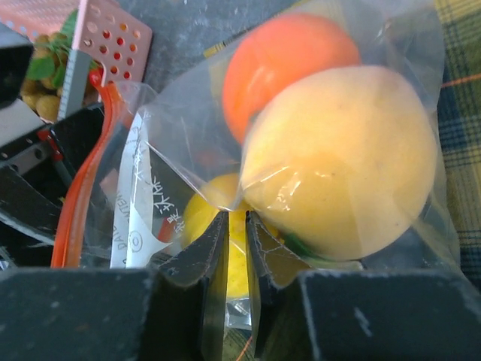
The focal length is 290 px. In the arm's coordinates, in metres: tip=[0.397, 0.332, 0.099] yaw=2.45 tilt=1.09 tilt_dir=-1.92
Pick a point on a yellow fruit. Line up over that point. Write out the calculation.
Yellow fruit: pixel (341, 150)
Going straight down, the gripper lands at: (236, 214)
Gap right in the picture ≈ 0.056 m
Gap up in the picture ≈ 0.025 m
Picture right, in the arm's axes = (cos(yaw), sin(yaw)) = (cos(2.45), sin(2.45)) = (-0.770, 0.638)
Picture up, in the arm's axes = (-sin(yaw), cos(yaw)) = (-0.638, -0.770)
Move = gap right × picture right + gap up × picture up = 0.056 × (-0.770, 0.638) + 0.025 × (-0.638, -0.770) = (-0.059, 0.016) m
Goal = tip + move = (0.397, 0.332) + (-0.059, 0.016) = (0.338, 0.348) m
Distance to move = √((-0.059)² + 0.016²) = 0.061 m
Already lined up (within 0.02 m)? 0.061 ≥ 0.02, so no
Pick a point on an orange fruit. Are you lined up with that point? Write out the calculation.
Orange fruit: pixel (296, 45)
Going straight down, the gripper lands at: (236, 214)
Gap right in the picture ≈ 0.031 m
Gap up in the picture ≈ 0.084 m
Picture right, in the arm's axes = (cos(yaw), sin(yaw)) = (cos(2.45), sin(2.45)) = (-0.770, 0.638)
Picture up, in the arm's axes = (-sin(yaw), cos(yaw)) = (-0.638, -0.770)
Move = gap right × picture right + gap up × picture up = 0.031 × (-0.770, 0.638) + 0.084 × (-0.638, -0.770) = (-0.077, -0.045) m
Goal = tip + move = (0.397, 0.332) + (-0.077, -0.045) = (0.320, 0.287) m
Distance to move = √((-0.077)² + (-0.045)²) = 0.089 m
Lined up (within 0.02 m)? 0.089 ≥ 0.02, so no
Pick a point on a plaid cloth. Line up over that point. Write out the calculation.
Plaid cloth: pixel (460, 15)
Going straight down, the gripper lands at: (236, 214)
Gap right in the picture ≈ 0.104 m
Gap up in the picture ≈ 0.112 m
Picture right, in the arm's axes = (cos(yaw), sin(yaw)) = (cos(2.45), sin(2.45)) = (-0.770, 0.638)
Picture up, in the arm's axes = (-sin(yaw), cos(yaw)) = (-0.638, -0.770)
Move = gap right × picture right + gap up × picture up = 0.104 × (-0.770, 0.638) + 0.112 × (-0.638, -0.770) = (-0.152, -0.020) m
Goal = tip + move = (0.397, 0.332) + (-0.152, -0.020) = (0.245, 0.312) m
Distance to move = √((-0.152)² + (-0.020)²) = 0.153 m
Already lined up (within 0.02 m)? 0.153 ≥ 0.02, so no
